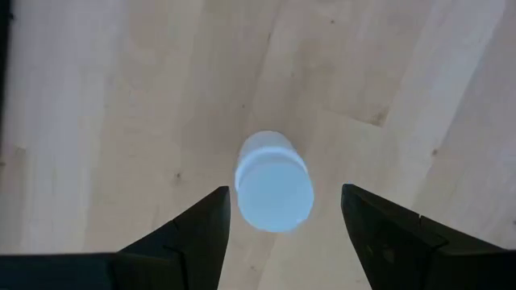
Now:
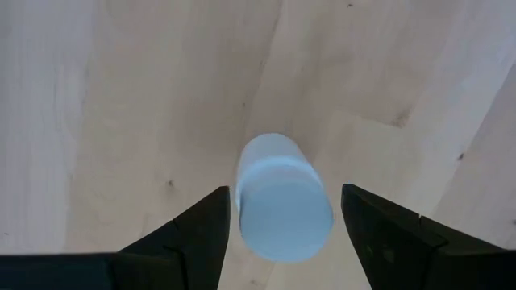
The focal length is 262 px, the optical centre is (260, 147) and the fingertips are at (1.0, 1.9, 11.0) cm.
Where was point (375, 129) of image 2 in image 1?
[357, 128]
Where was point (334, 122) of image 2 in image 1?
[320, 122]
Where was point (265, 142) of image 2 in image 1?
[261, 137]
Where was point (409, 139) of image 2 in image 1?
[387, 137]
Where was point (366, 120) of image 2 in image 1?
[348, 120]
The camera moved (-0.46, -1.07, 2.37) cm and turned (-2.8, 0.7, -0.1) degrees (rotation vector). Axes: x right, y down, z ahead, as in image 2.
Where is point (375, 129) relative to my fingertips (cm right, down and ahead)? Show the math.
Same point in image 1: (357, 128)
Lens distortion: small
Without the rotation = (357, 128) rotated by (2.8, -0.7, 0.1) degrees = (354, 115)
Shift in x = 354 − 375 = -21 px
Pixels from centre = 354 − 260 = 94 px
Depth = (focal length × move right − pixels from centre × move ahead) / shift = (262 × (-0.46) − 94 × 2.37) / (-21) = (-120.52 − 222.78) / (-21) = -343.3 / (-21) = 16.3 cm
Right of the camera = (x − centre x) × depth / focal length = (375 − 260) × 16.3 / 262 = 7.2 cm
Down from the camera = (y − centre y) × depth / focal length = (129 − 147) × 16.3 / 262 = -1.1 cm
Offset = (right, down, depth) − fingertips = (7.2, -1.1, 16.3) − (1.0, 1.9, 11.0) = (6.2, -3.0, 5.3) cm
Is that point where the fingertips would close? no
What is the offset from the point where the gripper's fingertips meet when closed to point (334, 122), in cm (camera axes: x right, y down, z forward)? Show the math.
Same point in image 1: (320, 122)
Lens distortion: small
Without the rotation = (320, 122) rotated by (2.8, -0.7, 0.1) degrees = (317, 109)
Shift in x = 317 − 334 = -17 px
Pixels from centre = 317 − 260 = 57 px
Depth = (focal length × move right − pixels from centre × move ahead) / shift = (262 × (-0.46) − 57 × 2.37) / (-17) = (-120.52 − 135.09) / (-17) = -255.61 / (-17) = 15.0 cm
Right of the camera = (x − centre x) × depth / focal length = (334 − 260) × 15.0 / 262 = 4.2 cm
Down from the camera = (y − centre y) × depth / focal length = (122 − 147) × 15.0 / 262 = -1.4 cm
Offset = (right, down, depth) − fingertips = (4.2, -1.4, 15.0) − (1.0, 1.9, 11.0) = (3.2, -3.3, 4.0) cm
Is that point where the fingertips would close? no
